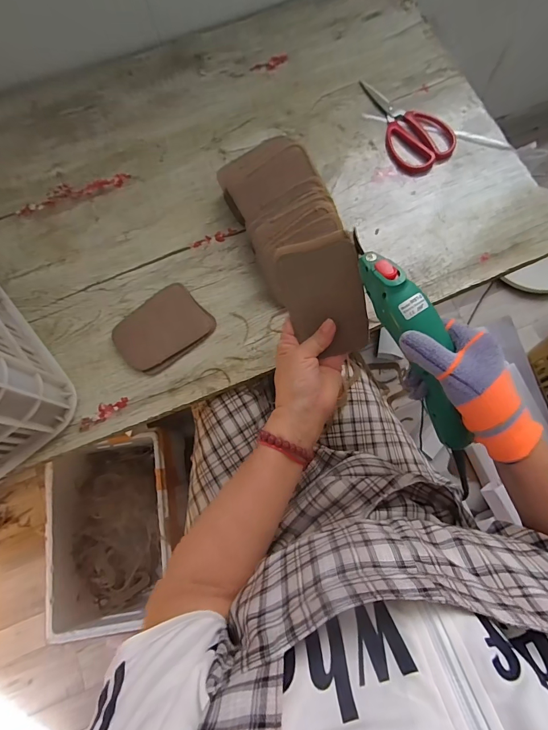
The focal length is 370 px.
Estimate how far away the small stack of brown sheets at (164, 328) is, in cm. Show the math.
Endpoints: (121, 359), (198, 302)
True size ~ 12.6 cm
Size in the image = sqrt((198 - 121)**2 + (359 - 302)**2) = 96 px
Depth = focal length * true size / size in the image = 370 * 12.6 / 96 = 48.6 cm
